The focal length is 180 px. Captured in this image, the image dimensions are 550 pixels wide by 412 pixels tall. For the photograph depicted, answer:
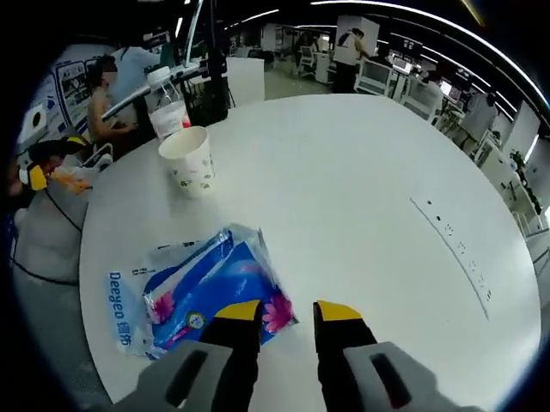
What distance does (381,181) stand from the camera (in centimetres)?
26.8

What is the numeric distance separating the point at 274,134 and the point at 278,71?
4861 millimetres

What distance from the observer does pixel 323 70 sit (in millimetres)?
2645

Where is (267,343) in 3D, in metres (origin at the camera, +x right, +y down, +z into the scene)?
(-0.015, 0.120, 0.139)

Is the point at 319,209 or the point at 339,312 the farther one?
the point at 319,209

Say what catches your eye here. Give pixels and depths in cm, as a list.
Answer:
- white table (344, 189): 25.3 cm

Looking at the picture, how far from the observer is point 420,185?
0.888 feet

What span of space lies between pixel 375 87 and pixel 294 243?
271.6cm

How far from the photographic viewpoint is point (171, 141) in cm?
19.2

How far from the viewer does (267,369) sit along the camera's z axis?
123 millimetres

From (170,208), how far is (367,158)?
0.341m

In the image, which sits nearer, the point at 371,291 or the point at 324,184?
the point at 371,291

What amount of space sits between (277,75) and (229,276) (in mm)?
4652

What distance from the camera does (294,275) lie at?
181mm

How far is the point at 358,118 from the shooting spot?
41.5cm

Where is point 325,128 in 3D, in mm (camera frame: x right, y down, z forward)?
(92, -193, 359)

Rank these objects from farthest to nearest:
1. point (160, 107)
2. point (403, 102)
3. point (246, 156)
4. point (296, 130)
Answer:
point (403, 102) → point (296, 130) → point (246, 156) → point (160, 107)

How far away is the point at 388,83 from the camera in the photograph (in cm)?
164.1
